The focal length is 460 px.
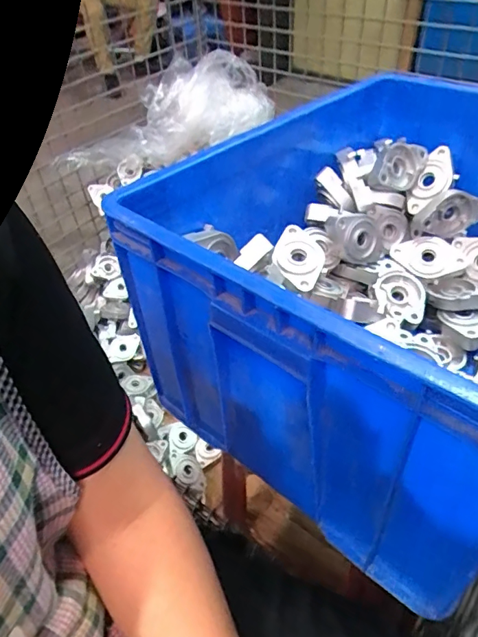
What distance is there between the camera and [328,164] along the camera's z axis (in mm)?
640

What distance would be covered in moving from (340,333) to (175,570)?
0.21m

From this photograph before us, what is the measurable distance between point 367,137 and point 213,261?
52.2 centimetres

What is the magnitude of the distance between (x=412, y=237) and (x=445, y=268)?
88 mm

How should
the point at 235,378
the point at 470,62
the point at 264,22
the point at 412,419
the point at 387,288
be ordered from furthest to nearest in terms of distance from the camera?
the point at 264,22, the point at 470,62, the point at 387,288, the point at 235,378, the point at 412,419

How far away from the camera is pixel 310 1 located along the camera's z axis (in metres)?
1.03

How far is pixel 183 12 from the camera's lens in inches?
49.79

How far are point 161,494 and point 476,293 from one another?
50.2 cm

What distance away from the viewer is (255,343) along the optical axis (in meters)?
0.35

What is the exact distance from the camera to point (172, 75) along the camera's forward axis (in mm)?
1227

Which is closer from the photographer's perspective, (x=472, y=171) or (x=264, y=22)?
(x=472, y=171)

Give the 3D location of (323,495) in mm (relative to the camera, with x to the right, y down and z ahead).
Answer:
(80, 167, 439)

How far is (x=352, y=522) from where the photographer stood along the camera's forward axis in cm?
43.4

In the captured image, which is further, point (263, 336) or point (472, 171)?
point (472, 171)

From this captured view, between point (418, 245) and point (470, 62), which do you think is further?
point (470, 62)

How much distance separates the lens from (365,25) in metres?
1.02

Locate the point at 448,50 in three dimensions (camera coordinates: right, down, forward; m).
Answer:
(0.429, -0.549, 0.950)

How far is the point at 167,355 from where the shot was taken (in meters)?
0.52

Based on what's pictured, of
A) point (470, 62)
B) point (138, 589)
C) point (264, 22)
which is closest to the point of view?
point (138, 589)

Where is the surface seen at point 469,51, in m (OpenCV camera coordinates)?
(0.466, -0.541, 0.939)

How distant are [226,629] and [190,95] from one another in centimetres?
121.7

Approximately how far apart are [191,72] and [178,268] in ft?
3.32

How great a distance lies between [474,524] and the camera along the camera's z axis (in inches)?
12.37
